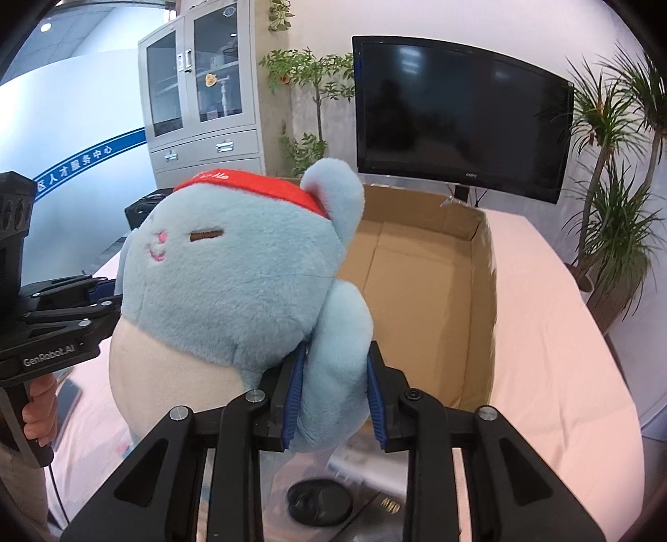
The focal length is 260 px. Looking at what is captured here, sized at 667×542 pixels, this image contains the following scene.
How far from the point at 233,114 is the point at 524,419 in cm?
139.3

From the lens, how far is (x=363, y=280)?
387mm

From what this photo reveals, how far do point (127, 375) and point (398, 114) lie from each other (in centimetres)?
117.6

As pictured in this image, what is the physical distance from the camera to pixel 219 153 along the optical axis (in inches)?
42.35

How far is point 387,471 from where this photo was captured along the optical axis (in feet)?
0.66

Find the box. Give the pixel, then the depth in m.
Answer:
(425, 300), 0.357 m

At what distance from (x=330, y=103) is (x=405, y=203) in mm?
1068

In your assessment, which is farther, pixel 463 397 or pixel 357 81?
pixel 357 81

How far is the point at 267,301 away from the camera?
0.09 m

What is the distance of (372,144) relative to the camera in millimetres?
1030

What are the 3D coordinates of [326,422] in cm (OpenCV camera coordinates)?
(-0.2, 6.0, 9.4)

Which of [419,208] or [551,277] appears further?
[551,277]

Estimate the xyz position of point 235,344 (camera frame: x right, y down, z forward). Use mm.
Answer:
(-36, 25, 89)

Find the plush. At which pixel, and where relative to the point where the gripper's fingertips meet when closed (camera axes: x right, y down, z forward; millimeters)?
(234, 284), offset (-37, -34, -40)

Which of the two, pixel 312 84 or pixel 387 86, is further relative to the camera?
pixel 312 84

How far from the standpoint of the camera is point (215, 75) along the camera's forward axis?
2.716 feet

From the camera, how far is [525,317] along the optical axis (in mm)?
382

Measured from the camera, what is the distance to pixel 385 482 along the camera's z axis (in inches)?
7.52

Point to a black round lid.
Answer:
(319, 503)

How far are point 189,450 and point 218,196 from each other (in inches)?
3.69
